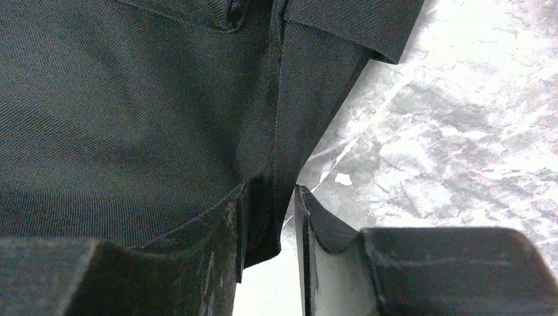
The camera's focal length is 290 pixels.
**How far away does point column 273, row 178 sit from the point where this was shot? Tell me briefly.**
The camera is 14.0 cm from point column 273, row 178.

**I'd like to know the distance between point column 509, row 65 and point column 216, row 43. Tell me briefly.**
roughly 13.9 cm

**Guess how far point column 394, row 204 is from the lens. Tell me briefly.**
Roughly 14.8 cm.

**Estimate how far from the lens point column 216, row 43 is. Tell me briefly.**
Estimated at 14.8 cm.

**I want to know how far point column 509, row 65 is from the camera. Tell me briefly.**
It's 12.6 cm away.

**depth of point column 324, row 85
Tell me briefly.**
13.7 cm from the camera.

